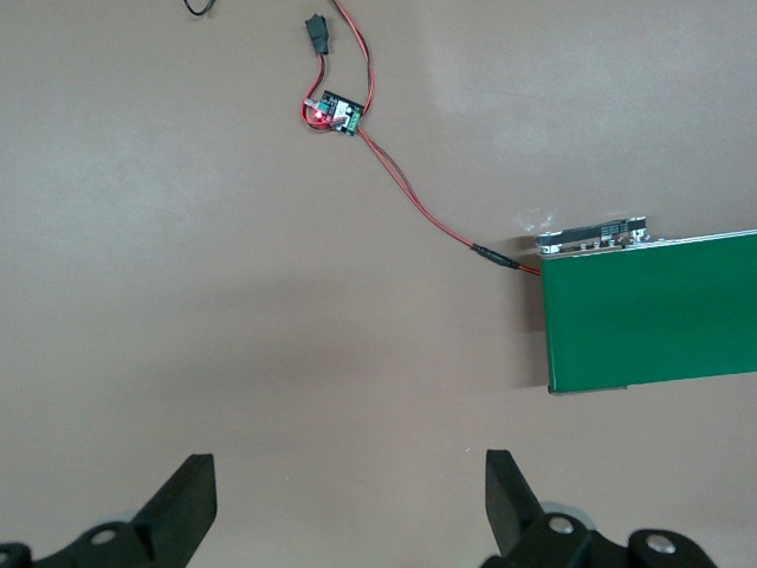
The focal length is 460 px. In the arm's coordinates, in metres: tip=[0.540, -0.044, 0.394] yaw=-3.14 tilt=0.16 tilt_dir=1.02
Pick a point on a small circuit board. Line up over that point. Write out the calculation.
Small circuit board: pixel (337, 109)
Where the gripper would land: (401, 265)
Gap right in the image: about -0.071 m
Gap up in the image: about 0.180 m
Image right, in the arm's axes = (cos(yaw), sin(yaw)) = (cos(-3.14), sin(-3.14)) = (-1.000, -0.002)
Image up, in the arm's axes = (-sin(yaw), cos(yaw)) = (0.002, -1.000)
Move = gap right * image right + gap up * image up = -0.071 * (-1.000, -0.002) + 0.180 * (0.002, -1.000) = (0.071, -0.180) m
Goal = tip + move = (0.540, -0.044) + (0.071, -0.180) = (0.611, -0.224) m
Length of the move = sqrt(0.071^2 + (-0.180)^2) = 0.193 m
Already lined up (within 0.02 m)? 0.193 >= 0.02, so no
